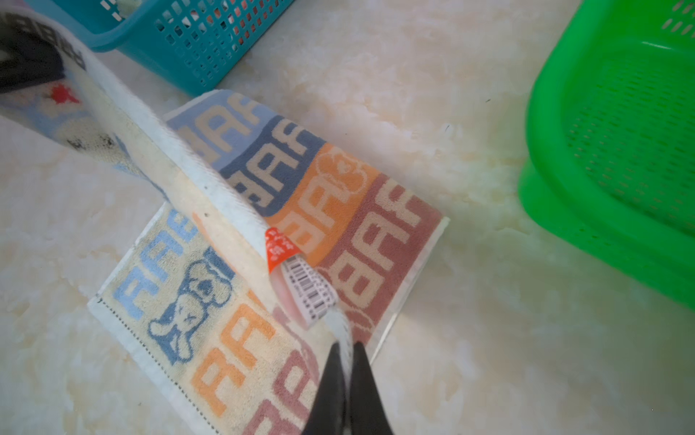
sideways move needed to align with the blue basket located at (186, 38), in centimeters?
For the blue basket located at (186, 38): 15.0 centimeters to the left.
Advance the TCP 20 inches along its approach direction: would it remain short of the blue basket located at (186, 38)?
no
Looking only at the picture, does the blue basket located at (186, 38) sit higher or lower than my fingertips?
In the picture, the blue basket located at (186, 38) appears higher than the fingertips.
